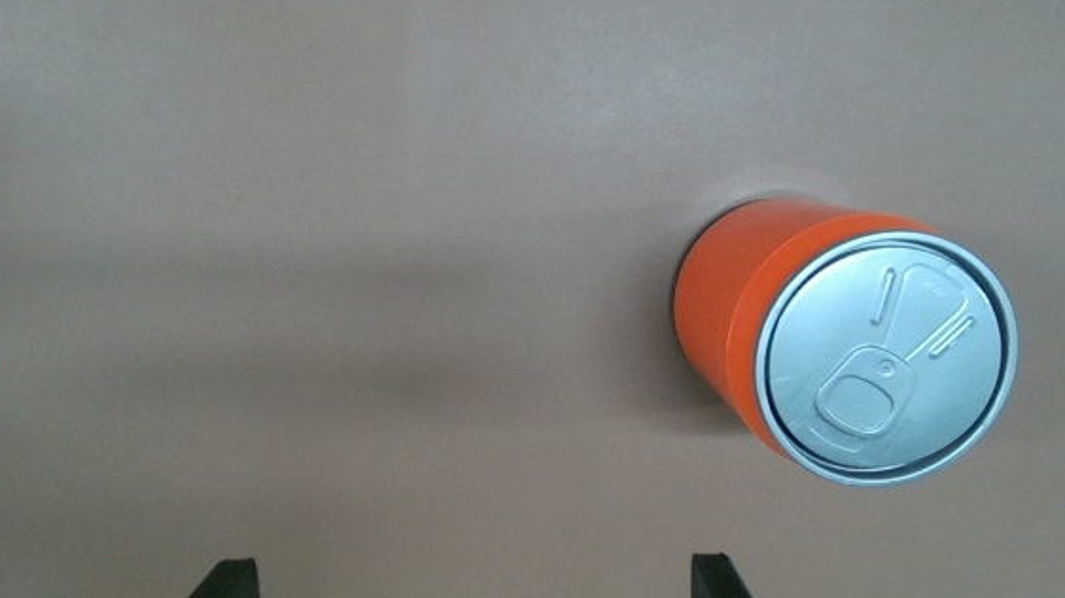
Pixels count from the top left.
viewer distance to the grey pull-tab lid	18 inches
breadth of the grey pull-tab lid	6 inches
